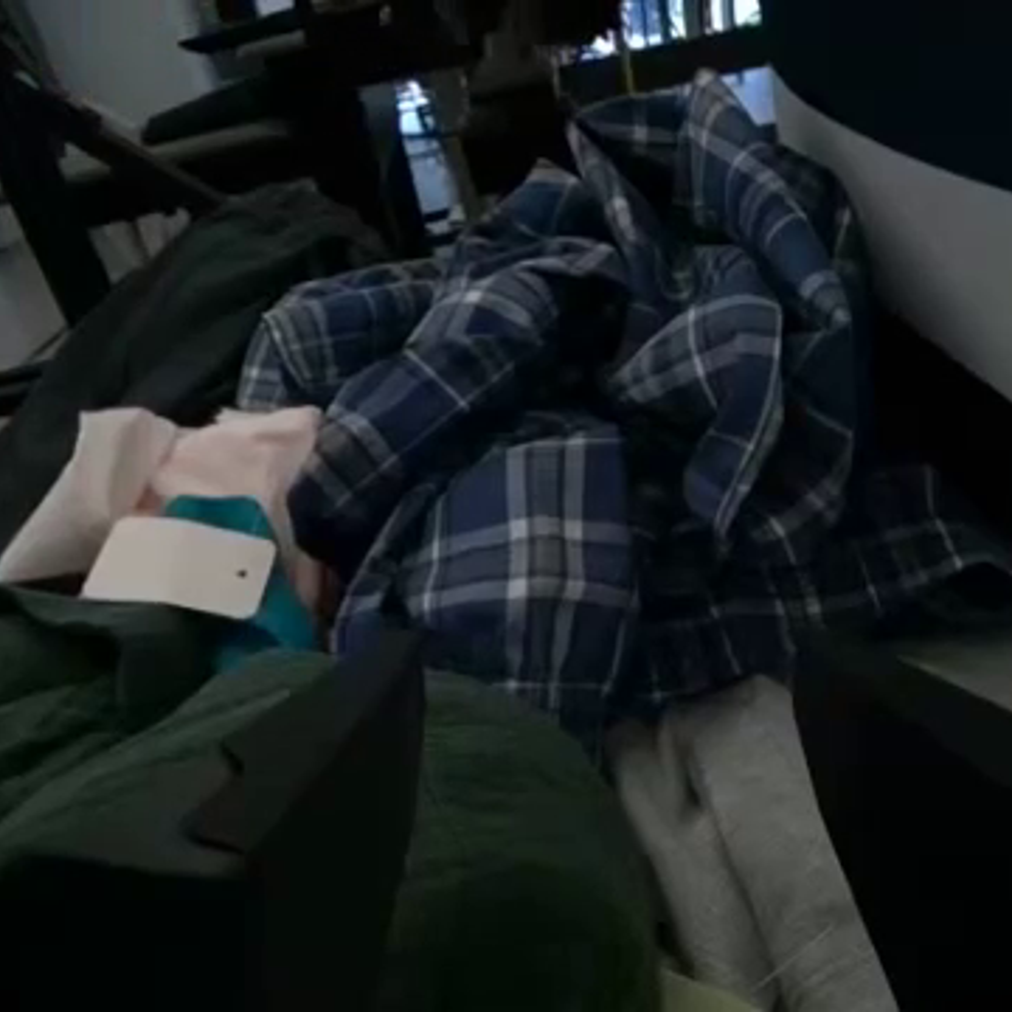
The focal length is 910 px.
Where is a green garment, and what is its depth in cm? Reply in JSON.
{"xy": [60, 698], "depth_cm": 21.9}
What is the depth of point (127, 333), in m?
0.604
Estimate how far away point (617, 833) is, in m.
0.164
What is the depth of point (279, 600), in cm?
26.9
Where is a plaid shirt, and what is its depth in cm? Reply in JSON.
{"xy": [580, 490], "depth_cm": 26.8}
